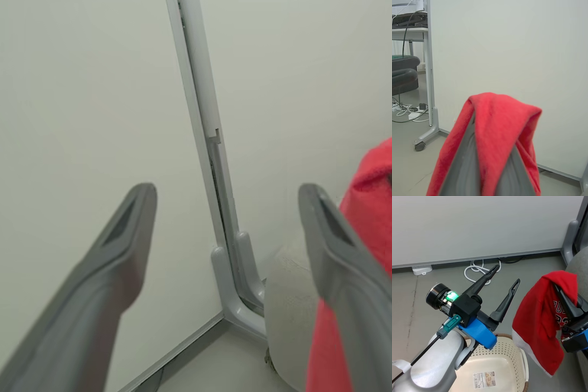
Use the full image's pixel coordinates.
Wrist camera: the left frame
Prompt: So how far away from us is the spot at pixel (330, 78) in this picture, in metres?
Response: around 0.99 m

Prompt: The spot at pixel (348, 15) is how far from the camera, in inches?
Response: around 39 in

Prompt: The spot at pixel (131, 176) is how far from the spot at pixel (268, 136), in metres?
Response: around 0.37 m

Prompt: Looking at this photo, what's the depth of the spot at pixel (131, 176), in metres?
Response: around 0.70 m

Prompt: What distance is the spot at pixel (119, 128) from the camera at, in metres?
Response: around 0.67 m

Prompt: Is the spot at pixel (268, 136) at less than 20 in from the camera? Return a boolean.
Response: false

